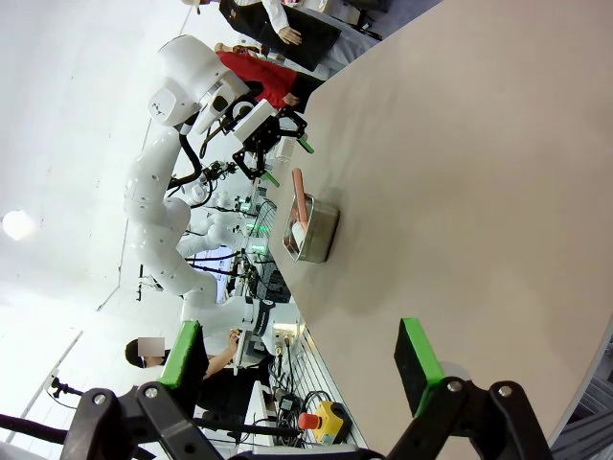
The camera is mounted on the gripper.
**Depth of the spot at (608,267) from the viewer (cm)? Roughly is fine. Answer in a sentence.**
Along the camera's viewing axis, the spot at (608,267) is 16 centimeters out.

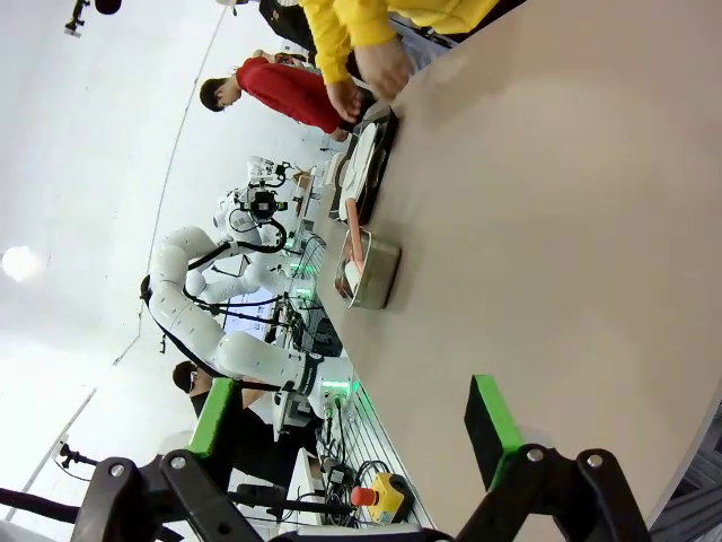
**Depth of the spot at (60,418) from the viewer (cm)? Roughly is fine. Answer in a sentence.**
Along the camera's viewing axis, the spot at (60,418) is 289 centimeters out.

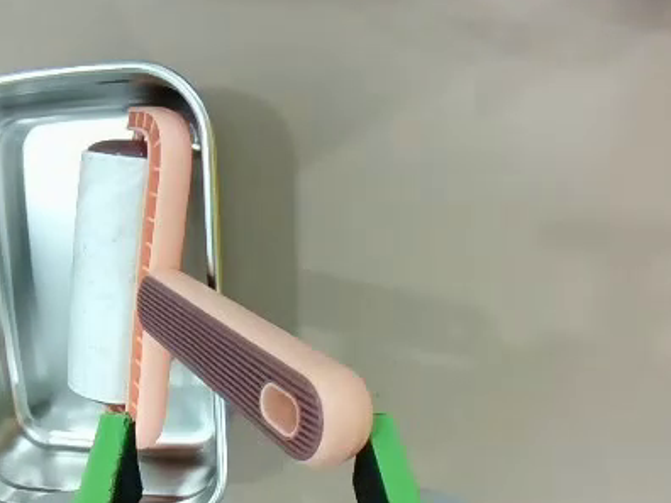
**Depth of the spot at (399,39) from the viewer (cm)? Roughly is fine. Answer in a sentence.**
Along the camera's viewing axis, the spot at (399,39) is 26 centimeters out.

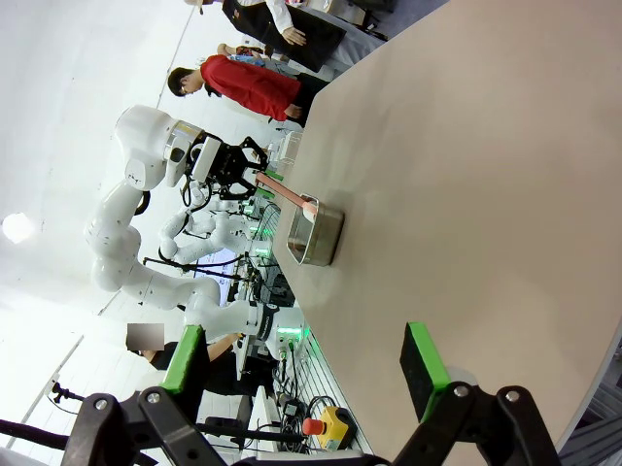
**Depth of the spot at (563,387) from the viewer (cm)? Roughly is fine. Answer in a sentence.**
Along the camera's viewing axis, the spot at (563,387) is 18 centimeters out.

